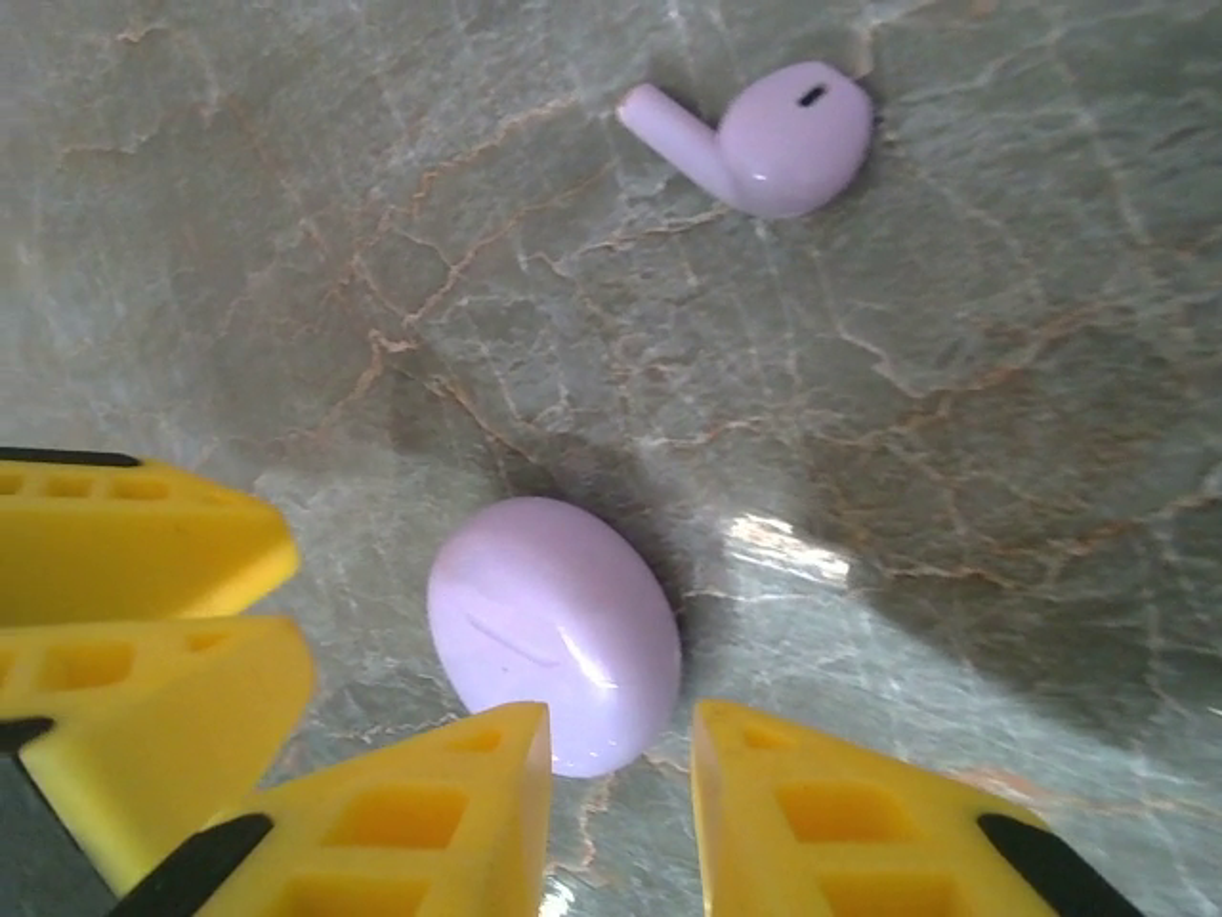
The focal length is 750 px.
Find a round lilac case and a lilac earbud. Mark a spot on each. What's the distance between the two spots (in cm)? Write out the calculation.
Round lilac case: at (548, 612), depth ~ 11.4 cm
Lilac earbud: at (787, 148), depth ~ 7.9 cm
Gap in the image plane ~ 6.4 cm
Depth gap = 11.4 - 7.9 = 3.5 cm
Straight-line distance = sqrt(gap in the image plane**2 + depth gap**2) = sqrt(6.4**2 + 3.5**2) = 7.3 cm
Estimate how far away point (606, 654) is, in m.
0.111
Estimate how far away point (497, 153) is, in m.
0.117
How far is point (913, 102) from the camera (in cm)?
8.1
